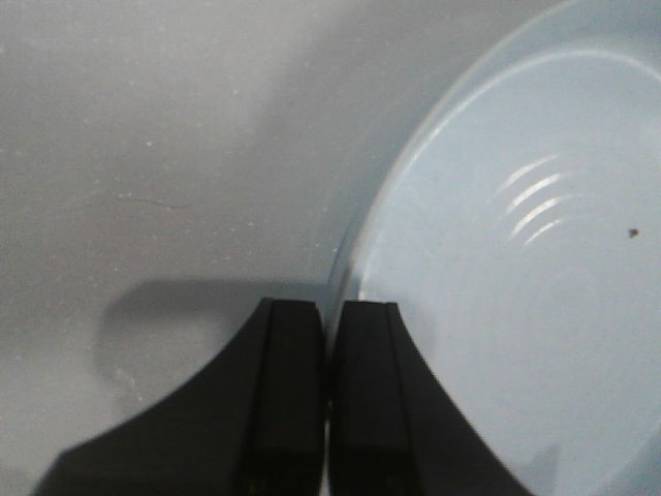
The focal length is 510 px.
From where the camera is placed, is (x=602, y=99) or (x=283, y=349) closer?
(x=283, y=349)

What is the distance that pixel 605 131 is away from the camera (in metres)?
0.15

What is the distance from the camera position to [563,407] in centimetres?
17.2

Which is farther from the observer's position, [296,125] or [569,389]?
[569,389]

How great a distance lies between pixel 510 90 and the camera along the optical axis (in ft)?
0.46

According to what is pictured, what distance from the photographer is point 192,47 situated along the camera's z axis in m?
0.12

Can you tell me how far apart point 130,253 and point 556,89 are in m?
0.12

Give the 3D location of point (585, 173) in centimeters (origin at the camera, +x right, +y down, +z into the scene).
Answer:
(7.7, -1.6, 15.5)

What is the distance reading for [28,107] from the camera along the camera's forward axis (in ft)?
0.36

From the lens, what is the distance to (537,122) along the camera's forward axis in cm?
14.5

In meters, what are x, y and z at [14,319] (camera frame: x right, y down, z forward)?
(-0.073, 0.022, 0.119)

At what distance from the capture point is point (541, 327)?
0.16 metres

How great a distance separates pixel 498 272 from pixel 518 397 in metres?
0.04

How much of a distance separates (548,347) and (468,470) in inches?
4.27

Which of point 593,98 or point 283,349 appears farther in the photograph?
point 593,98

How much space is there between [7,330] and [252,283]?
0.188 feet

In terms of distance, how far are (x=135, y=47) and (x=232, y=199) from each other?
41 millimetres

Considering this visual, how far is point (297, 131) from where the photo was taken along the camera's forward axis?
0.13 m

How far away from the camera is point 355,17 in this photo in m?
0.13

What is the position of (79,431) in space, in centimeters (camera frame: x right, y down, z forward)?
(-6.4, 5.3, 13.0)

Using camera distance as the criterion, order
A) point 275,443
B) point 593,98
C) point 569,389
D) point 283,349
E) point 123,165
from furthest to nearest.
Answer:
point 569,389 > point 593,98 > point 123,165 > point 283,349 > point 275,443

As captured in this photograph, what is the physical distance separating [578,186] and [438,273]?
2.08 inches

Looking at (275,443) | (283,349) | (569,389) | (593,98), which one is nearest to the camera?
(275,443)
